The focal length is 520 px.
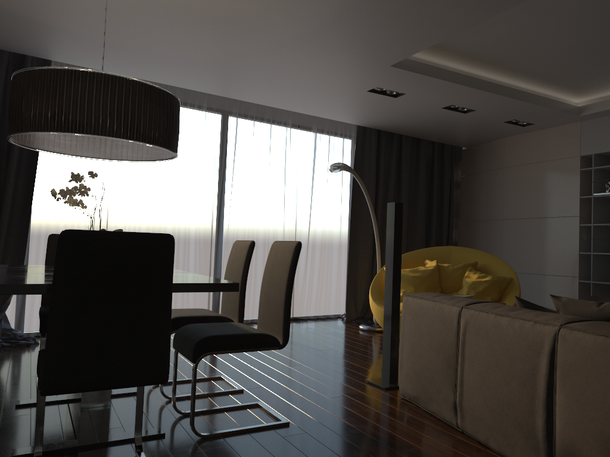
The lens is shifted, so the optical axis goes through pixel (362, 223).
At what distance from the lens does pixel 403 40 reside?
3.92 metres

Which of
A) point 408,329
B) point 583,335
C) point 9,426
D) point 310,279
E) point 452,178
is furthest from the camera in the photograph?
point 452,178

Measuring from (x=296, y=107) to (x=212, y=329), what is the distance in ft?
12.1

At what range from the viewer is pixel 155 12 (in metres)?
3.59

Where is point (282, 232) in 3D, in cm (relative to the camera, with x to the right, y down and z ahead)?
(-99, 12, 647)

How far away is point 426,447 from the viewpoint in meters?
2.49

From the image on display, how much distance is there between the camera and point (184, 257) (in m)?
5.74

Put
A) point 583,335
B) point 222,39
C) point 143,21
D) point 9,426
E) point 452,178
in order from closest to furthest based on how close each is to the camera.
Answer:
point 583,335, point 9,426, point 143,21, point 222,39, point 452,178

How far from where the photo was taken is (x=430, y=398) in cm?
291

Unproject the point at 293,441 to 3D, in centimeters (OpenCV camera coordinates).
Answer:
(-33, 105, 251)

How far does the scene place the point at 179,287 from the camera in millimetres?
2233

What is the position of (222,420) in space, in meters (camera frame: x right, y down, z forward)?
(-0.74, 1.05, 2.78)

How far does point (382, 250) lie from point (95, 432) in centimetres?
500

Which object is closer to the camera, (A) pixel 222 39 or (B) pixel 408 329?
(B) pixel 408 329

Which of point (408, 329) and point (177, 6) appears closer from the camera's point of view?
point (408, 329)

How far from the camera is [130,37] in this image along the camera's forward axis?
4030mm

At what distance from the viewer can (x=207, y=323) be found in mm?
2914

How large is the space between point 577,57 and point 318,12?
2463 millimetres

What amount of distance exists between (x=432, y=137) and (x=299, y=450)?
5.45 m

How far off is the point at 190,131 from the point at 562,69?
391cm

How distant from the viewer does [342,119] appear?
20.9 feet

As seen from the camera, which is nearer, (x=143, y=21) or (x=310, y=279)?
(x=143, y=21)

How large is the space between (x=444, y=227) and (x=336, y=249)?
1738mm
